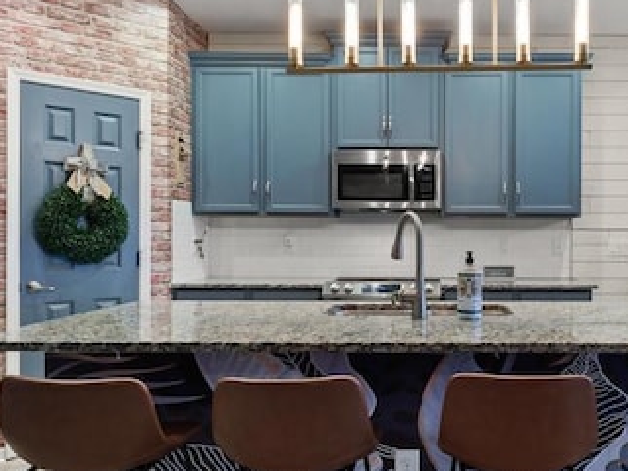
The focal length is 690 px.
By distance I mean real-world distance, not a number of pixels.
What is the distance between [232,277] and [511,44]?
2.64 metres

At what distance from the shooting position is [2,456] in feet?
12.7

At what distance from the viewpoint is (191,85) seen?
487cm

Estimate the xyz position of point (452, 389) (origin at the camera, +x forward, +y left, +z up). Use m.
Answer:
(1.77, -0.36, -0.40)

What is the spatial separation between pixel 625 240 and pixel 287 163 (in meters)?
2.50

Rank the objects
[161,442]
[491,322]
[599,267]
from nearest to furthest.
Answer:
[161,442] → [491,322] → [599,267]

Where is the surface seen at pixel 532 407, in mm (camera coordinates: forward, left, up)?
(1696, -559, -438)

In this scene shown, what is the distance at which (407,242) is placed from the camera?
4.80 m

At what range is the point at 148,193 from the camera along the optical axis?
4.38 meters

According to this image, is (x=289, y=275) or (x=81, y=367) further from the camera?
(x=289, y=275)

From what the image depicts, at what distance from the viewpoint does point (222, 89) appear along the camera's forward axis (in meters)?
4.80

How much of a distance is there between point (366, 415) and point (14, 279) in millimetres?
2720

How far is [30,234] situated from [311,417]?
273cm

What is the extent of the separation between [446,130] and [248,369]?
9.19 ft

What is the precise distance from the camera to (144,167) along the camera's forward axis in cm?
437

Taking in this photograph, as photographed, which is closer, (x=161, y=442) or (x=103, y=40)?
(x=161, y=442)

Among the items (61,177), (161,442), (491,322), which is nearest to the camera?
(161,442)

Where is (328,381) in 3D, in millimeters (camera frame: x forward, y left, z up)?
(1751, -41, -372)

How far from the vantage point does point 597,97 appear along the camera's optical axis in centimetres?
485

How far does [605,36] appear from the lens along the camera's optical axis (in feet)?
15.9

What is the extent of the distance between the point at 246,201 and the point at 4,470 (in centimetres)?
212

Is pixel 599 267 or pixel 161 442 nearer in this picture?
pixel 161 442

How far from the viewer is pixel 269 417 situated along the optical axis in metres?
1.78
